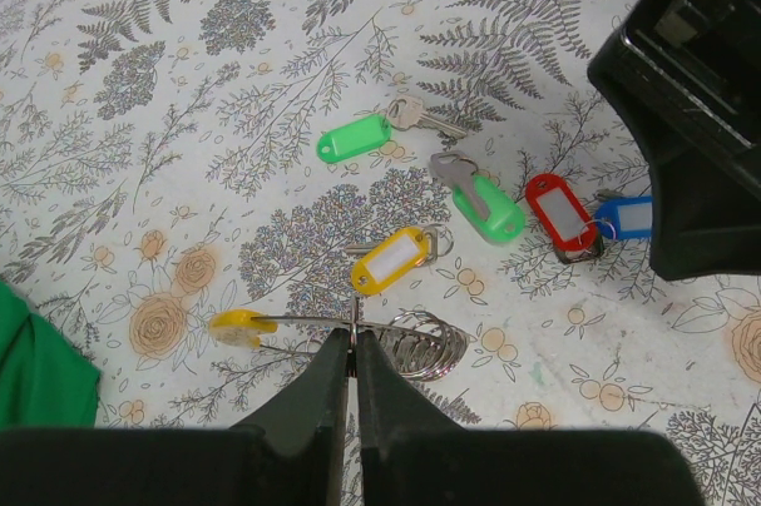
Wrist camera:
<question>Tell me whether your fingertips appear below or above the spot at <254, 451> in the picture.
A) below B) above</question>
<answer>B</answer>
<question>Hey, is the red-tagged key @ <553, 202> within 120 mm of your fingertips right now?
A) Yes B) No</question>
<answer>B</answer>
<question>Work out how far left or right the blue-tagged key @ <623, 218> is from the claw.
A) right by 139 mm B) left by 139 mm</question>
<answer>A</answer>
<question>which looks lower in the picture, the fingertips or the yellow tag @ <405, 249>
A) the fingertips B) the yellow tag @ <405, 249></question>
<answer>A</answer>
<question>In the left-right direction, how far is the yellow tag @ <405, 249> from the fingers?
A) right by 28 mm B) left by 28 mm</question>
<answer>A</answer>
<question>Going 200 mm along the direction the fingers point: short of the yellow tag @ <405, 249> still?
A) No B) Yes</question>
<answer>A</answer>
